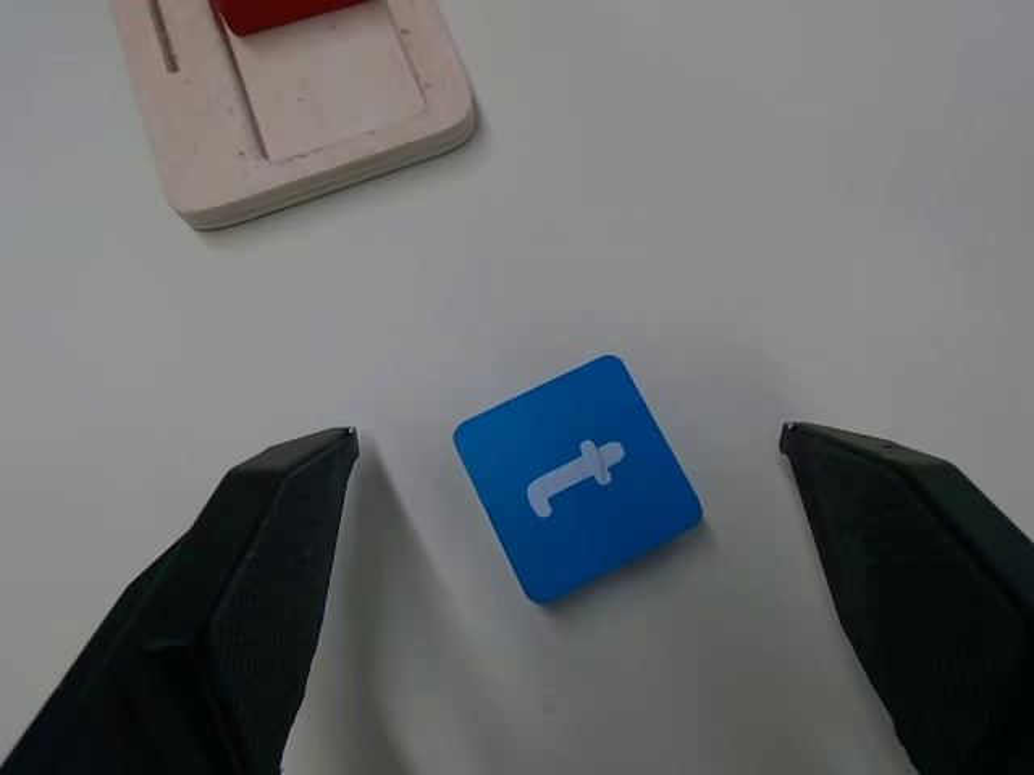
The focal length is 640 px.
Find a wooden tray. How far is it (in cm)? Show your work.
Location: (270, 120)
Opposite edges: (146, 119), (448, 34)
Size in the image = √((448 − 146)² + (119 − 34)²) = 314 px
Real size ≈ 6.2 cm
Distance = focal length × real size / size in the image = 640 × 6.2 / 314 = 12.6 cm
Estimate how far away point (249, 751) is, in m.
0.06
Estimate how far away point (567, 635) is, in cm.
10.3
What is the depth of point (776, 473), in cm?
11.0
